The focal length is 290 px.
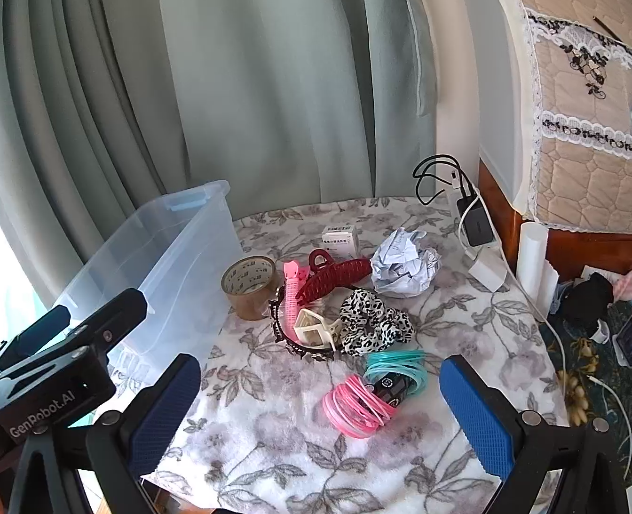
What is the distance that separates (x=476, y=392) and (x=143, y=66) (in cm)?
66.5

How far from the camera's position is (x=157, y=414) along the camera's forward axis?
0.071m

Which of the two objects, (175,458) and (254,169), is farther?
(254,169)

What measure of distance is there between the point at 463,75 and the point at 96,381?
598 mm

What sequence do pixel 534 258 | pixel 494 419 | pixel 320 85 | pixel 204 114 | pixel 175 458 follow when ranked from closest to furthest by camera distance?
pixel 494 419 < pixel 175 458 < pixel 534 258 < pixel 320 85 < pixel 204 114

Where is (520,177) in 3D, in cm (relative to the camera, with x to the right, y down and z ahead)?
(27.5, -11.1, 30.9)

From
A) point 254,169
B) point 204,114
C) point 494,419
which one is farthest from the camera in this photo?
point 254,169

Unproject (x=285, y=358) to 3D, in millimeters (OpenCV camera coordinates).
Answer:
(-38, 126, 342)

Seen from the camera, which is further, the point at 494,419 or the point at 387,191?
the point at 387,191

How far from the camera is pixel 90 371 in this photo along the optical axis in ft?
0.228

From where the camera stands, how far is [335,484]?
206mm

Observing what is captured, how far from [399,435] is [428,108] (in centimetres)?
45.6

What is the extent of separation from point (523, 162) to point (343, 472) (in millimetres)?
421

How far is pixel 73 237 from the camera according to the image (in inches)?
13.93

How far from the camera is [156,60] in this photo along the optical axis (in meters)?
0.402

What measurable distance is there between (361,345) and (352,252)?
14.7 centimetres

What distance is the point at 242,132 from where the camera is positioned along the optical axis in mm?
501

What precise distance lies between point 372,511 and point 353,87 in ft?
1.817

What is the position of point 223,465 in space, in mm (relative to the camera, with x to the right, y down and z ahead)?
(-101, 222, 239)

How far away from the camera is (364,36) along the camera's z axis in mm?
364

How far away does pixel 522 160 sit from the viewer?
296 millimetres

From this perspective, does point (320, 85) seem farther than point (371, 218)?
No

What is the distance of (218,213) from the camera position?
399 millimetres
